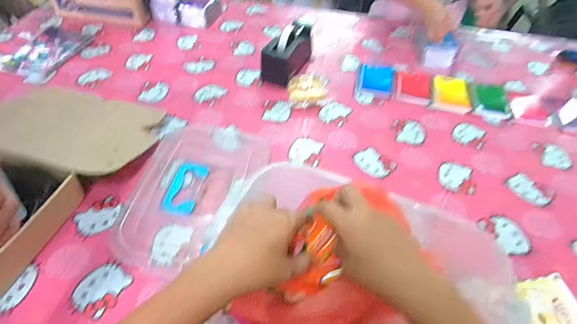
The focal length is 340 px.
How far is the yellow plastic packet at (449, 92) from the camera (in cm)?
91.2
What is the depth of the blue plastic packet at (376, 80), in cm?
92.9
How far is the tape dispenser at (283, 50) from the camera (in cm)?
92.4
